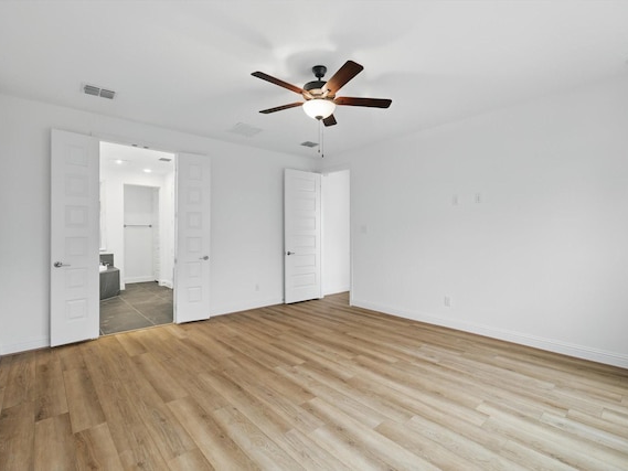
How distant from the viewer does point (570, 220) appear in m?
3.25

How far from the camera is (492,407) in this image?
2.33 metres

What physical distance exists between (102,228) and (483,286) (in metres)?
8.16

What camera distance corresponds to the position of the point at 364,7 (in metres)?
2.10

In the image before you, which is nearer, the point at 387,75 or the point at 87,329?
the point at 387,75

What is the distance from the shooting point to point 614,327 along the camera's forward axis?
300 centimetres

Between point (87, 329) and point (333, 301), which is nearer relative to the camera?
point (87, 329)

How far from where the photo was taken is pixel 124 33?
95.1 inches

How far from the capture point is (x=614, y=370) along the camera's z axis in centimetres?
291

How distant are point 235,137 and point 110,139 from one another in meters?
1.63

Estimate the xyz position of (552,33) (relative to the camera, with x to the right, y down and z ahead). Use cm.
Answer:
(178, -150, 234)

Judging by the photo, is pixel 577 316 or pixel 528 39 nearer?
pixel 528 39

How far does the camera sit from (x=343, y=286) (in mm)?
7022

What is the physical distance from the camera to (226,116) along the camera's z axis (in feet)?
13.4

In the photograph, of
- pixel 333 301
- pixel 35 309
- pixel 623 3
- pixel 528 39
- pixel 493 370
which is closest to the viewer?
pixel 623 3

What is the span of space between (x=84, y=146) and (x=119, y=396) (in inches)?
115

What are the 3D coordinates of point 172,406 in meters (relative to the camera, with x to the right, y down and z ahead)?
(-1.05, 1.27, 2.40)

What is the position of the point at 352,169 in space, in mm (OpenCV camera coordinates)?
(689, -1173, 5638)

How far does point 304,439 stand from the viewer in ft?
6.55

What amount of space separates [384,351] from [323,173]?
3780 millimetres

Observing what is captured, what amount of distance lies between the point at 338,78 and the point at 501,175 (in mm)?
2492

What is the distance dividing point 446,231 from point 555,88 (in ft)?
6.35

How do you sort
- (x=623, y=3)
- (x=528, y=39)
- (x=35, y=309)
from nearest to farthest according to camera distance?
(x=623, y=3) < (x=528, y=39) < (x=35, y=309)
